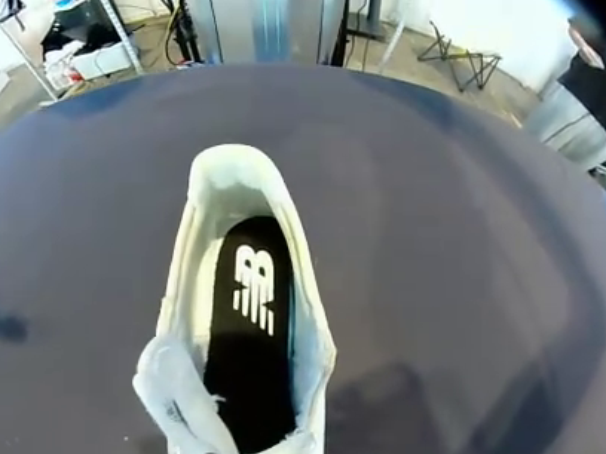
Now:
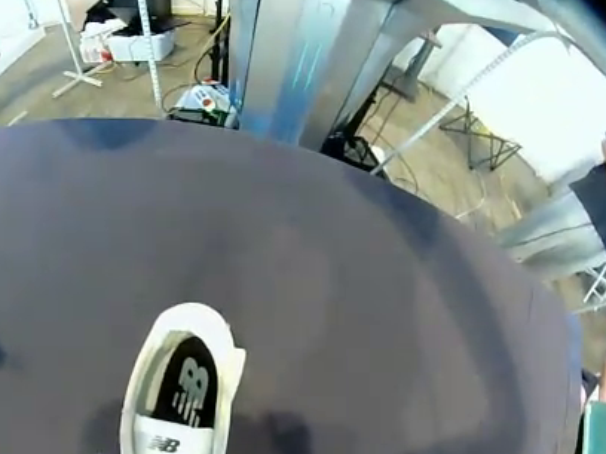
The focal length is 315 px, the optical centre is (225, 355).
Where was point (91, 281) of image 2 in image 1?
[110, 220]
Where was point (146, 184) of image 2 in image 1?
[148, 124]
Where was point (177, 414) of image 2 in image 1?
[242, 318]
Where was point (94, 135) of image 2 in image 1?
[84, 105]
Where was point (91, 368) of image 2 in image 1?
[127, 309]
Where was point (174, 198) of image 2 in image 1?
[181, 126]
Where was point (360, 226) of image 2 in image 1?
[379, 114]
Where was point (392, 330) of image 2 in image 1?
[452, 202]
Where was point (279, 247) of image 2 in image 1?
[306, 141]
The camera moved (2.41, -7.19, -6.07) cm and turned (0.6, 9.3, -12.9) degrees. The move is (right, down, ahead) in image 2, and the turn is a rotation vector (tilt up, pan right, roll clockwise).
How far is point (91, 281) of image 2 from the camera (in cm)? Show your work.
Same point in image 1: (110, 220)
Lens distortion: too large to triangulate
Depth by eye ≈ 31.1 cm
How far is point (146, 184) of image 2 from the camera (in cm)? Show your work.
Same point in image 1: (148, 124)
Lens distortion: too large to triangulate
Depth by eye ≈ 32.9 cm
